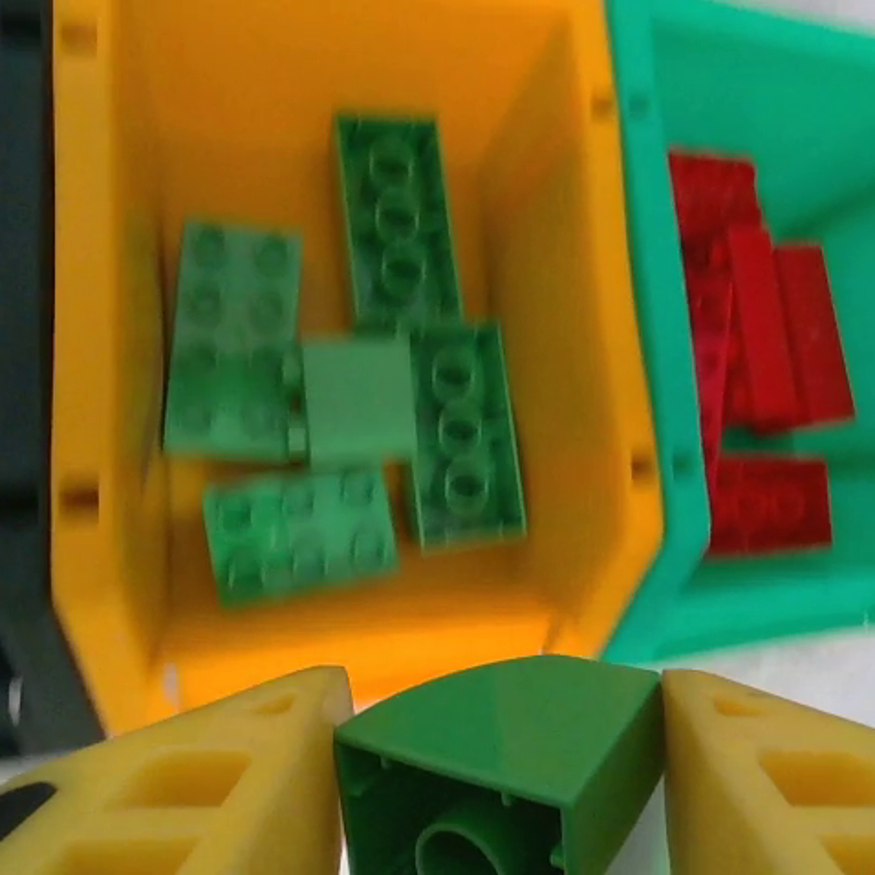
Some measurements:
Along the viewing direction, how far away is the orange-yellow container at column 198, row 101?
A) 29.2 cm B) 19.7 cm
B) 19.7 cm
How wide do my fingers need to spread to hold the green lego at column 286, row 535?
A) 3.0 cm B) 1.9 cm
A) 3.0 cm
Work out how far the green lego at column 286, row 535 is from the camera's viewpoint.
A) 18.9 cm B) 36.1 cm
A) 18.9 cm
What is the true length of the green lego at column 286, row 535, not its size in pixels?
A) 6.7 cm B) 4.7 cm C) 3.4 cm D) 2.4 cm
B) 4.7 cm
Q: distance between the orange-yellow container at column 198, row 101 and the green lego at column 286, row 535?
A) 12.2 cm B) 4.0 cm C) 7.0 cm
A) 12.2 cm
